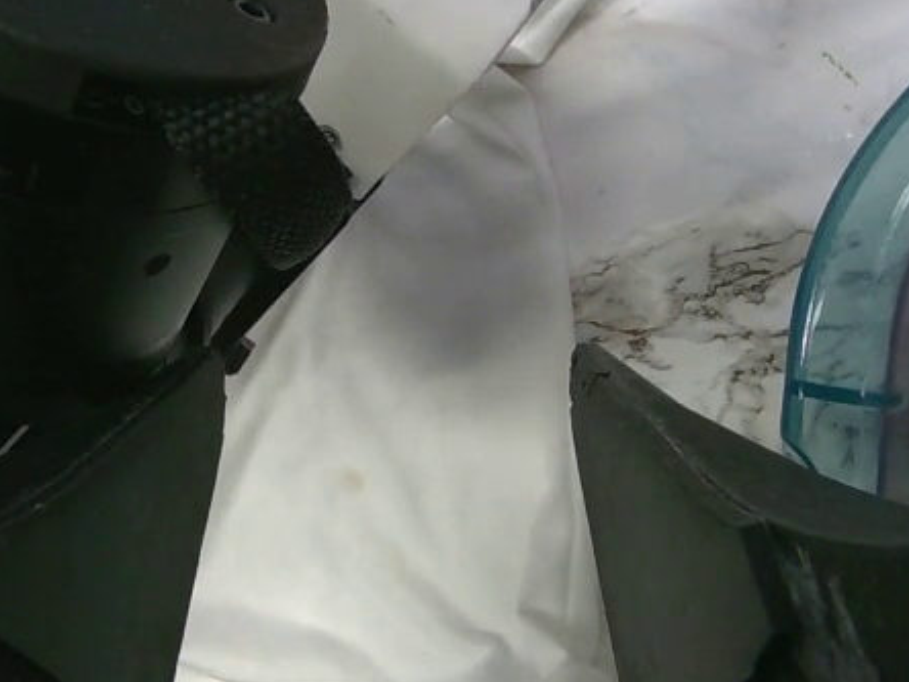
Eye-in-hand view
Is the white garment at 396,588 beyond where the jaws end up after a 1 in advance along their pointing direction? Reply YES or NO.
NO
